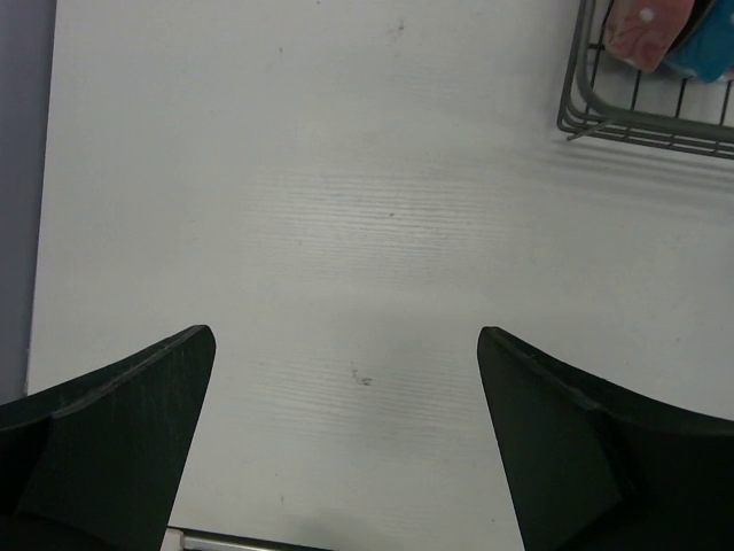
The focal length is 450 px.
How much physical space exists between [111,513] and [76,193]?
0.36 m

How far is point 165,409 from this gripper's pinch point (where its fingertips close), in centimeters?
5.9

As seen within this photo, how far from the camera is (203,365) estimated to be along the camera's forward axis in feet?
0.46

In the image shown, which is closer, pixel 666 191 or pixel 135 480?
pixel 135 480

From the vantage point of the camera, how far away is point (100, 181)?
0.37 meters

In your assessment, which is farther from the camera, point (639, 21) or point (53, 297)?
point (53, 297)

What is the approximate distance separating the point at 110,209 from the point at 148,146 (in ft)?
0.20

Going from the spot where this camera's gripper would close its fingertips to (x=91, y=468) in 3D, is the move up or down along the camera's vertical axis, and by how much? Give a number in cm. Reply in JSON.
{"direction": "down", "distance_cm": 1.7}

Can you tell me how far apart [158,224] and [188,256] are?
0.04 m

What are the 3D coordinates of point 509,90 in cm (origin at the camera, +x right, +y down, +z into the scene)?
(11.2, -14.6, 33.8)

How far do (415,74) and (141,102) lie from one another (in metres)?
0.22

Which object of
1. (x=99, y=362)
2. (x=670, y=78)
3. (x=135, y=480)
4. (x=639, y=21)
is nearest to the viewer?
(x=135, y=480)

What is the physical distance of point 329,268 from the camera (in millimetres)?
352

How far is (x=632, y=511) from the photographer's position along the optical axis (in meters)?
0.07

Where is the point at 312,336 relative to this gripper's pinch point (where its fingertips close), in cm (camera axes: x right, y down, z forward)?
(-3.4, 2.5, 20.4)

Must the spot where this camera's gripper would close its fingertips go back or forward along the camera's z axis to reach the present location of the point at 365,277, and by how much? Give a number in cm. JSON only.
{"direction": "forward", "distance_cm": 20.0}

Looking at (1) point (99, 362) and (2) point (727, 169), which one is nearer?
(2) point (727, 169)

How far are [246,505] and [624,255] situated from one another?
35.3 centimetres

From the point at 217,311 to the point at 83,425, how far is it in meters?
0.29

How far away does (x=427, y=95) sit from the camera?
1.128 ft

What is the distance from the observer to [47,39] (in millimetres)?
381

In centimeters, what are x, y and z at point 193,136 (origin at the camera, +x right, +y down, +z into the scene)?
(-13.7, -11.9, 36.1)

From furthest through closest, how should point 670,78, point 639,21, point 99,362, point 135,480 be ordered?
point 99,362 → point 670,78 → point 639,21 → point 135,480

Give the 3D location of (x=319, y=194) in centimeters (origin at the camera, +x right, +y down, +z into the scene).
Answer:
(-3.4, -6.9, 35.2)

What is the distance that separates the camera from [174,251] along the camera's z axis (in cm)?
36.3

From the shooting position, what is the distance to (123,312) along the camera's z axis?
368mm

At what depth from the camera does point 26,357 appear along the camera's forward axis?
0.39 metres
